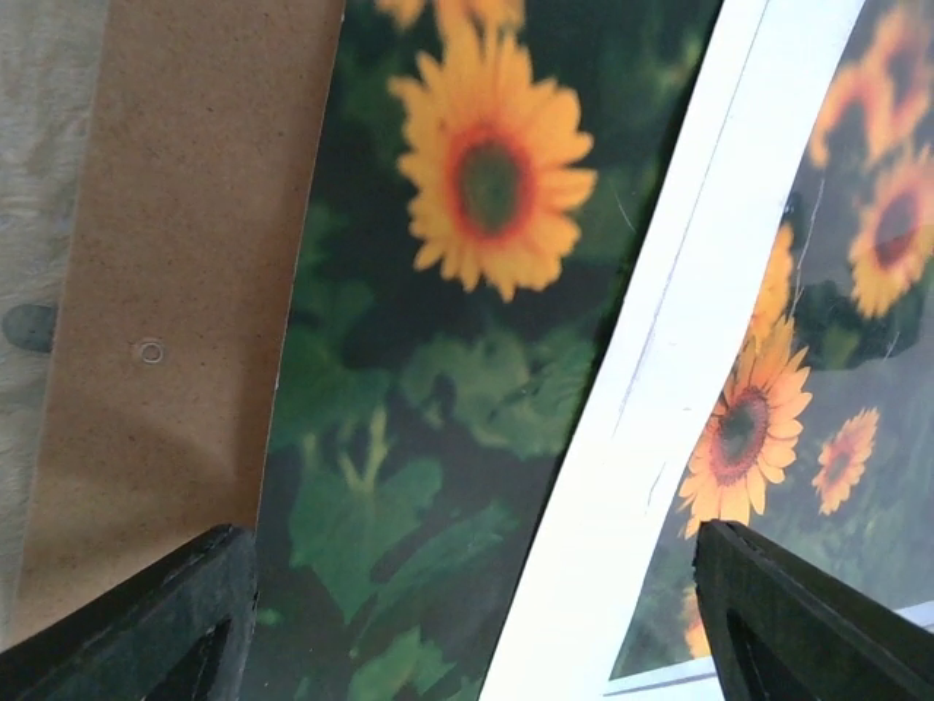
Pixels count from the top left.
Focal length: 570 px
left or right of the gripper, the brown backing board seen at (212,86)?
Left, as far as I can tell.

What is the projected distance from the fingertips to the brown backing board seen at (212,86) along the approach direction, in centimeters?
It's 2.8 cm.

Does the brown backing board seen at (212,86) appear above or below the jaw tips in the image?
The brown backing board seen at (212,86) appears above the jaw tips in the image.

